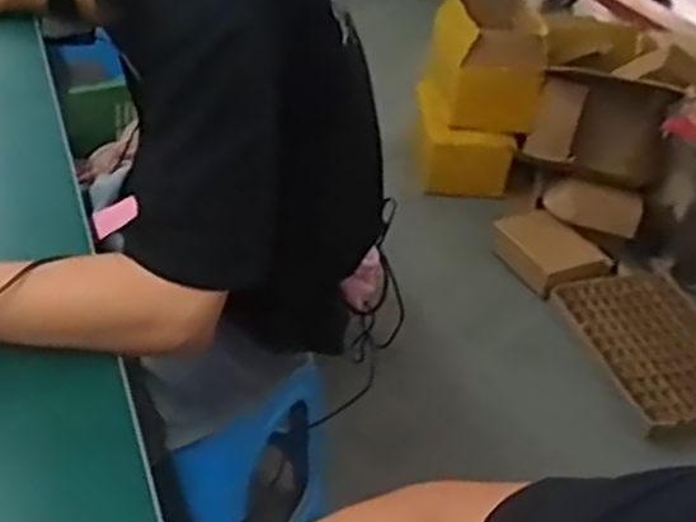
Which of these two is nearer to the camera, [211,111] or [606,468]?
[211,111]

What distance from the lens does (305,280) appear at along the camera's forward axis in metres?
0.929

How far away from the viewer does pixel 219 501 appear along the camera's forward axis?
1.020 meters

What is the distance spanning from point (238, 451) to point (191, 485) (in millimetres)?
91

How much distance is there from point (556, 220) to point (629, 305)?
0.901 ft

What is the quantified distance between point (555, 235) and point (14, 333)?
1.576 metres

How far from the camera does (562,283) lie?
1.947m

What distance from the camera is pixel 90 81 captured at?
163.8 cm

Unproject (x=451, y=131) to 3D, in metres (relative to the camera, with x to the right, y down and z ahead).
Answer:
(0.262, -0.329, 2.209)

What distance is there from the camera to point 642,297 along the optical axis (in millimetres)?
1925

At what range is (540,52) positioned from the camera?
84.68 inches

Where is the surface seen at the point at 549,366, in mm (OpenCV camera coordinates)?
(375, 196, 1660)

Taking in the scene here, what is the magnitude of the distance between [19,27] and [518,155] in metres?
1.353

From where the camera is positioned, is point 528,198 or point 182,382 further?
point 528,198

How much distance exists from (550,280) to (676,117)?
1.428ft

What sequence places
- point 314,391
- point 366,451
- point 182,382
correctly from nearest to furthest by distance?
1. point 182,382
2. point 314,391
3. point 366,451

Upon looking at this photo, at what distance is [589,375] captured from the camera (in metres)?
1.705

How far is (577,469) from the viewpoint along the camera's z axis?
1584 millimetres

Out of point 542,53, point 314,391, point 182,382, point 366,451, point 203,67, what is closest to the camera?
point 203,67

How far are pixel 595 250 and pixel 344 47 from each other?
4.543 ft

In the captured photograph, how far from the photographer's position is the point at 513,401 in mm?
1606

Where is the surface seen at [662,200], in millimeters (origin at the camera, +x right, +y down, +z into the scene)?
(735, -144, 2082)

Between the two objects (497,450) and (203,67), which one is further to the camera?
(497,450)
